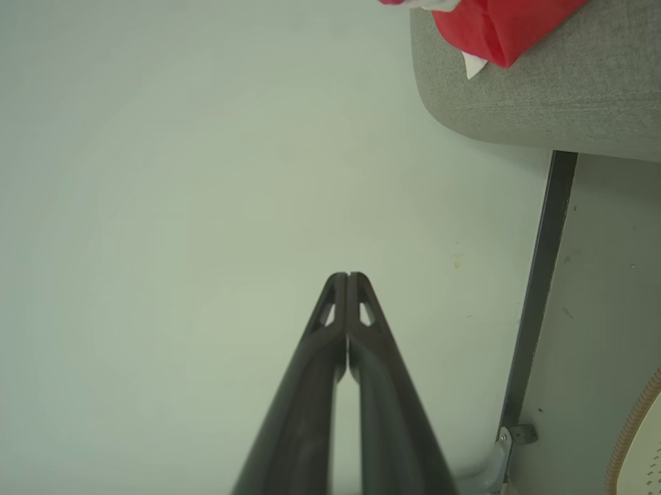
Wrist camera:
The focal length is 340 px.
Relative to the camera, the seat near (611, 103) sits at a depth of 15.5 centimeters.
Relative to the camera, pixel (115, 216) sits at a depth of 55.1 centimeters.
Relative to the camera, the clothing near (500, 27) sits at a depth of 16.4 centimeters.
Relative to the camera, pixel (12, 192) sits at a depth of 52.1 centimeters.
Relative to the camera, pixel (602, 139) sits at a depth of 19.0 centimeters.
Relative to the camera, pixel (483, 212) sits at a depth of 59.6 centimeters.
